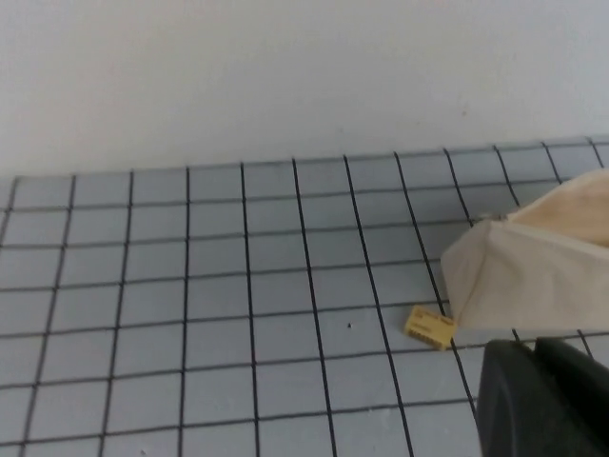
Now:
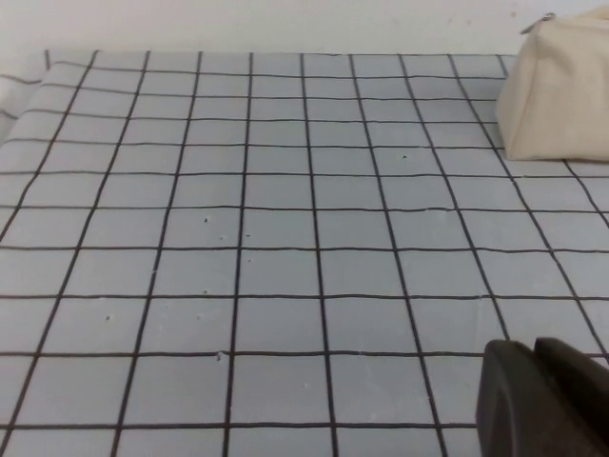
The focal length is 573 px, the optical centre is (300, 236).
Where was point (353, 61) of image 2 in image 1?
[297, 172]
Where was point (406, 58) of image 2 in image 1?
[353, 164]
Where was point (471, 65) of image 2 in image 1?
[419, 167]
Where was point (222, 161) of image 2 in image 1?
[159, 350]
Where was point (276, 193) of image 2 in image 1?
[217, 397]
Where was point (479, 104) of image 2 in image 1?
[426, 232]
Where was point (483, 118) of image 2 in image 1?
[430, 254]
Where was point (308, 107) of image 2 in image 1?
[250, 250]
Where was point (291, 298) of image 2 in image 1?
out of view
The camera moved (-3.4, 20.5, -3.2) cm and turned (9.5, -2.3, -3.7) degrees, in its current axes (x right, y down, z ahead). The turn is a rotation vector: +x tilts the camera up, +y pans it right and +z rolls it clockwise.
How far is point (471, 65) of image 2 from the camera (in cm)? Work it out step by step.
Match in image 1: (419, 167)
Lens distortion: small
With the camera's turn undone = (419, 167) rotated by (-9.5, 2.3, 3.7) degrees = (444, 271)
Parallax in y = 271 − 65 = 206 px
Pixels from centre = 271 − 236 = 35 px
Depth = (focal length × move down − pixels from centre × move ahead) ÷ parallax = (573 × 20.5 − 35 × (-3.2)) ÷ 206 = (11746.5 − (-112)) ÷ 206 = 11858.5 ÷ 206 = 57.6 cm
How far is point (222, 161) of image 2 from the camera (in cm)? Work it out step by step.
Match in image 1: (159, 350)
Lens distortion: small
With the camera's turn undone = (159, 350) rotated by (-9.5, 2.3, 3.7) degrees = (167, 442)
Parallax in y = 442 − 161 = 281 px
Pixels from centre = 442 − 236 = 206 px
Depth = (focal length × move down − pixels from centre × move ahead) ÷ parallax = (573 × 20.5 − 206 × (-3.2)) ÷ 281 = (11746.5 − (-659.2)) ÷ 281 = 12405.7 ÷ 281 = 44.1 cm
